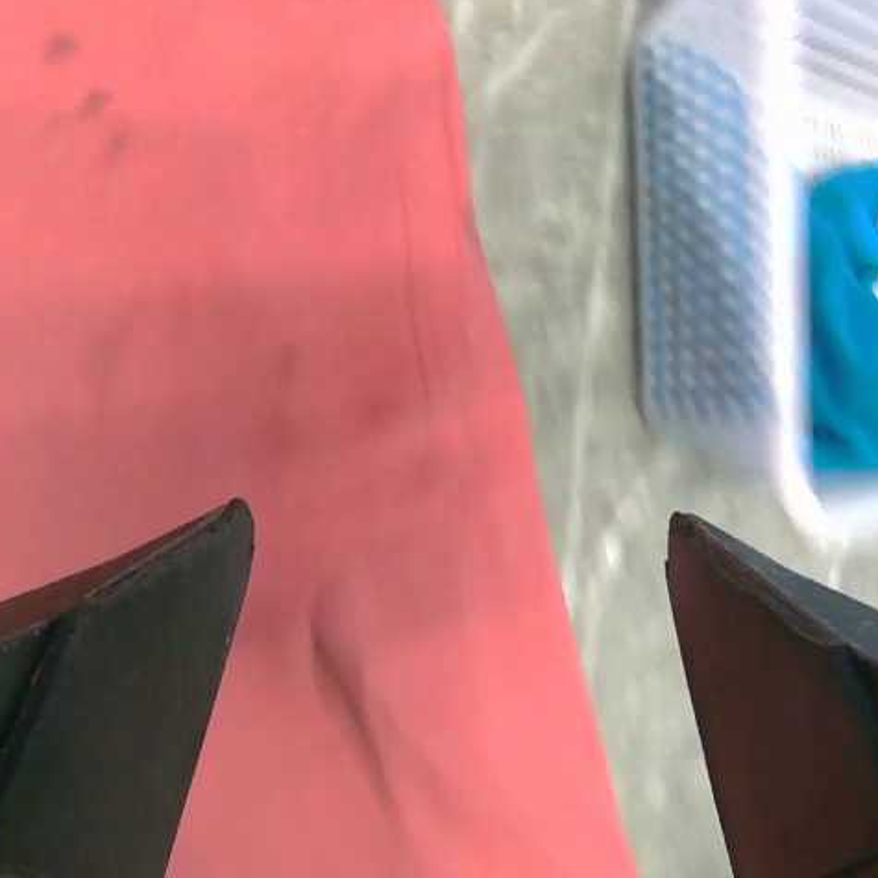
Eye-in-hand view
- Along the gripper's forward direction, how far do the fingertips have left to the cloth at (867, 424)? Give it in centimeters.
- Around 13.0 cm forward.
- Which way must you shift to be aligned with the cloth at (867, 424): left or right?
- Right, judging by the image.
